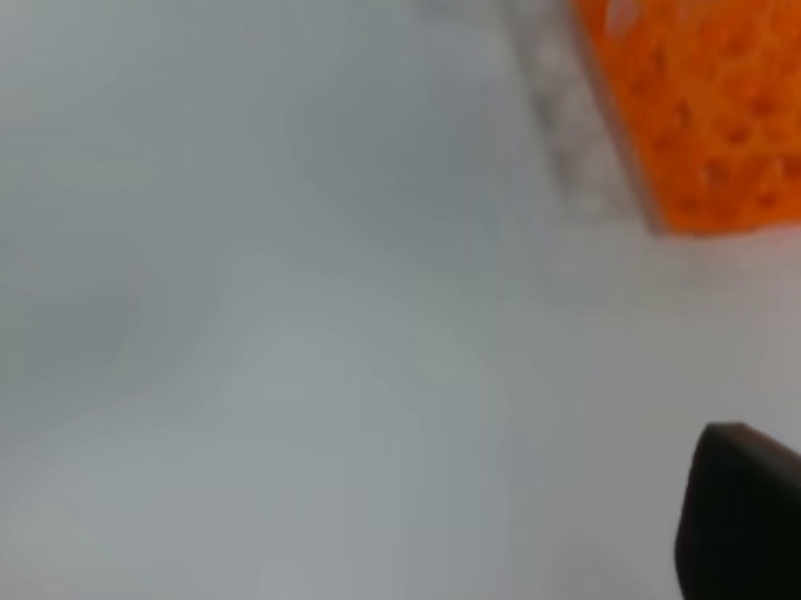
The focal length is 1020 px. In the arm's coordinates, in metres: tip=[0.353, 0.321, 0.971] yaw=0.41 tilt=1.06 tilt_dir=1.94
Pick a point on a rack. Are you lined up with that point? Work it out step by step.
Rack: at (709, 93)
Spot straight below the gripper: below the image
Gap right in the image ≈ 0.191 m
Gap up in the image ≈ 0.257 m
Image right, in the arm's axes = (cos(yaw), sin(yaw)) = (cos(0.41), sin(0.41)) = (0.917, 0.399)
Image up, in the arm's axes = (-sin(yaw), cos(yaw)) = (-0.399, 0.917)
Move = gap right × image right + gap up × image up = 0.191 × (0.917, 0.399) + 0.257 × (-0.399, 0.917) = (0.073, 0.312) m
New position = tip + move = (0.353, 0.321) + (0.073, 0.312) = (0.426, 0.633) m
Distance to move = √(0.073² + 0.312²) = 0.320 m
Lined up (within 0.02 m)? 0.320 ≥ 0.02, so no
